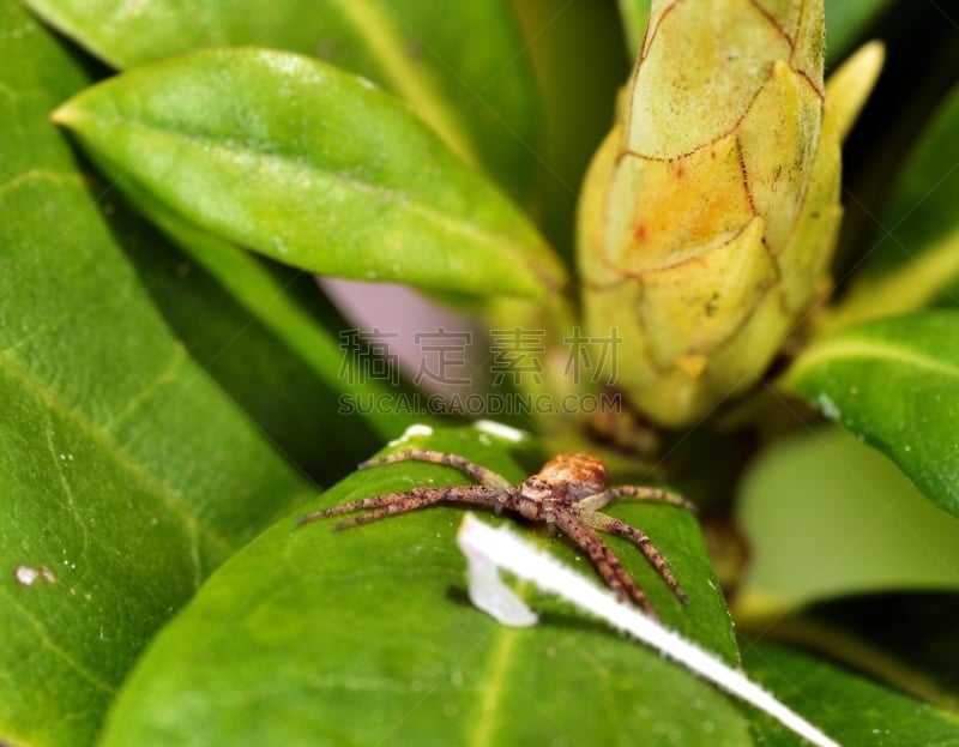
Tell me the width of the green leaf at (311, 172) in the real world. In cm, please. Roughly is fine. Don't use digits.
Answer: One centimetre.
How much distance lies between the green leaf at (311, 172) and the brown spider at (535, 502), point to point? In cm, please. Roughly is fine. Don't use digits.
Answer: Two centimetres.
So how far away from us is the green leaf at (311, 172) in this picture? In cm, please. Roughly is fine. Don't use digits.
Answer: Eight centimetres.
